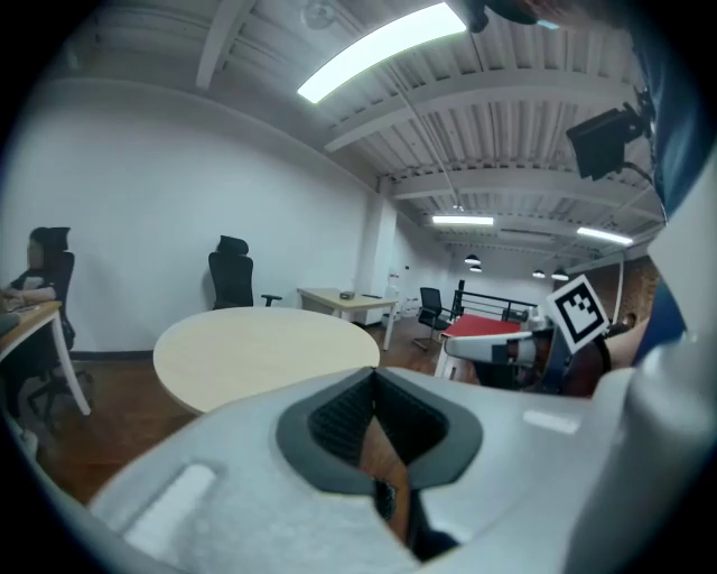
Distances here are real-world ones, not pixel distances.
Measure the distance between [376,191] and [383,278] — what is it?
1.468 metres

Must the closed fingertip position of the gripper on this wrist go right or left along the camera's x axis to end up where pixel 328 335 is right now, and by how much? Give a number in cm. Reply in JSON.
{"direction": "left", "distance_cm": 17.3}

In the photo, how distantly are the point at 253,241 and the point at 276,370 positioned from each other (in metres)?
1.497

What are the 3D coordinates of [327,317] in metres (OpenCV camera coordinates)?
(-0.228, 0.224, 1.037)

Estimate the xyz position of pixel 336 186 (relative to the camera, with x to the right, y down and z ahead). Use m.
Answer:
(-0.370, -1.290, 2.095)

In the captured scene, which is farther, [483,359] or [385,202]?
[385,202]

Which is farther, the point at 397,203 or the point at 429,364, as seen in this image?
the point at 397,203

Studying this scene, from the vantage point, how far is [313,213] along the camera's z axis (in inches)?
75.85

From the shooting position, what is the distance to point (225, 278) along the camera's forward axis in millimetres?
1209

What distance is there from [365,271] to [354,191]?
1.250 m

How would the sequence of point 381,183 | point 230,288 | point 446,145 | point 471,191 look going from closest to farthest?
point 230,288 < point 446,145 < point 471,191 < point 381,183

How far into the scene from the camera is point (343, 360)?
564 mm

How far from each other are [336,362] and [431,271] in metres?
4.815

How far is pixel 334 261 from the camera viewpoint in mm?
2324

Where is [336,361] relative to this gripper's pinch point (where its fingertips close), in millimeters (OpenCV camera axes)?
(-103, 222, 440)

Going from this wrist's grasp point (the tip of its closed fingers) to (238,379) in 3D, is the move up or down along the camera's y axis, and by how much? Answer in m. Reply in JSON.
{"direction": "down", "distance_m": 0.204}

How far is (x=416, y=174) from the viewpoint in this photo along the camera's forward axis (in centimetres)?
237.9

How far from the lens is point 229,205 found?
1234mm

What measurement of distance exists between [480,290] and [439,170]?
11.700 feet

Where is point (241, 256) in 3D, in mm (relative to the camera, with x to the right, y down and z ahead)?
(-1154, -245, 1384)

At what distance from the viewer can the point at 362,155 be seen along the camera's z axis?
215.6 cm

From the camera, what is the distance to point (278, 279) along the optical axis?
1.760 metres

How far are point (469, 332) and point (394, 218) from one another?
231.0cm

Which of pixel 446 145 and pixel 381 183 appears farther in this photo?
pixel 381 183

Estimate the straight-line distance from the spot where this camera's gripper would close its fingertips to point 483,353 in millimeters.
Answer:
118

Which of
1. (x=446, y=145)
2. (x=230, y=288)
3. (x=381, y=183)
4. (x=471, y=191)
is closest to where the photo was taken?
(x=230, y=288)

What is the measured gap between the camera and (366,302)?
1.751 m
